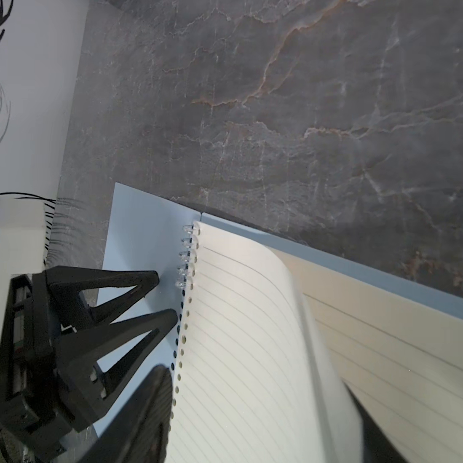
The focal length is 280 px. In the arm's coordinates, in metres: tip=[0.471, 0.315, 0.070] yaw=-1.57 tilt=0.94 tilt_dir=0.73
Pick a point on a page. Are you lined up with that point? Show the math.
Page: at (260, 401)
Where the gripper would land if it went straight down: (324, 347)
Error right in the picture ≈ -0.042 m
Error up in the picture ≈ -0.034 m
Picture right, in the arm's axes = (cos(yaw), sin(yaw)) = (cos(-1.57), sin(-1.57)) = (0.001, -1.000)
Picture up, in the arm's axes = (-sin(yaw), cos(yaw)) = (1.000, 0.001)
Move = error right × picture right + error up × picture up = -0.042 × (0.001, -1.000) + (-0.034) × (1.000, 0.001) = (-0.034, 0.042) m
Target = tip + move = (0.471, 0.315) + (-0.034, 0.042) = (0.437, 0.357) m
Distance to move = √((-0.034)² + 0.042²) = 0.054 m
Lined up (within 0.02 m)? 0.054 ≥ 0.02, so no
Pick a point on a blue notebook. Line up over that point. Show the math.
Blue notebook: at (457, 373)
Where the gripper would land if it went straight down: (324, 347)
Error right in the picture ≈ 0.052 m
Error up in the picture ≈ 0.000 m
Picture right, in the arm's axes = (cos(yaw), sin(yaw)) = (cos(-1.57), sin(-1.57)) = (0.001, -1.000)
Picture up, in the arm's axes = (-sin(yaw), cos(yaw)) = (1.000, 0.001)
Move = error right × picture right + error up × picture up = 0.052 × (0.001, -1.000) + 0.000 × (1.000, 0.001) = (0.000, -0.052) m
Target = tip + move = (0.471, 0.315) + (0.000, -0.052) = (0.471, 0.263) m
Distance to move = √(0.000² + (-0.052)²) = 0.052 m
Lined up before the move (within 0.02 m)? 0.052 ≥ 0.02, so no
